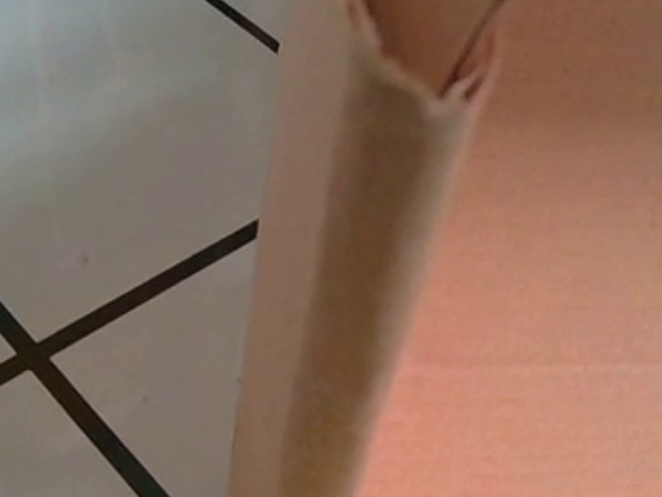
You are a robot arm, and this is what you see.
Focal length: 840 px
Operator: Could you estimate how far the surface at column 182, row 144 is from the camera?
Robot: Around 7.3in.
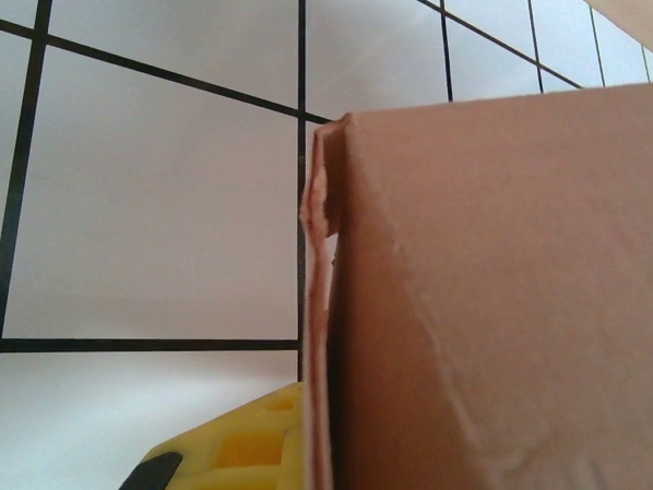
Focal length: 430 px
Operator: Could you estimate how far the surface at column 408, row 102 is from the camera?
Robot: Around 9.2in.
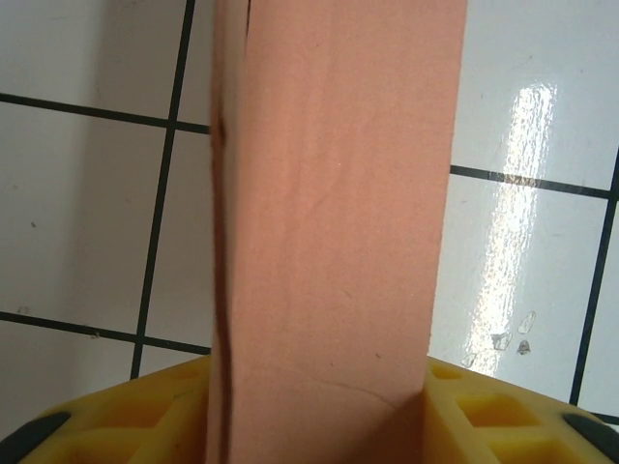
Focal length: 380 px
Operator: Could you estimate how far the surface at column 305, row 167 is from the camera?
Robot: Around 2.7in.
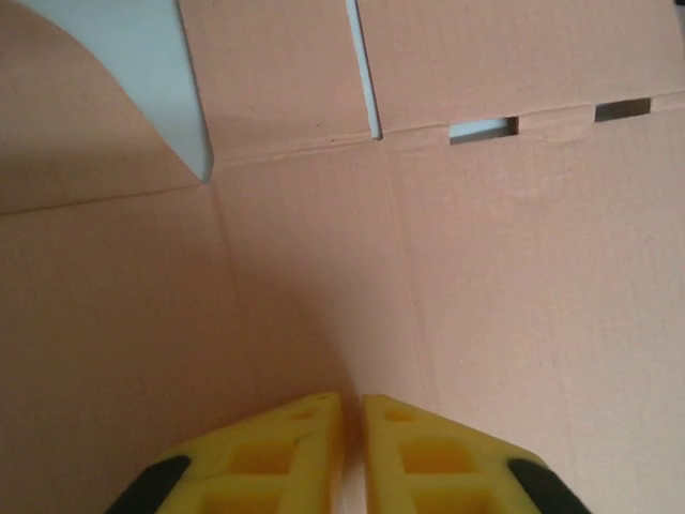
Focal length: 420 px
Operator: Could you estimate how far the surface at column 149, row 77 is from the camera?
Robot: Around 3.1in.
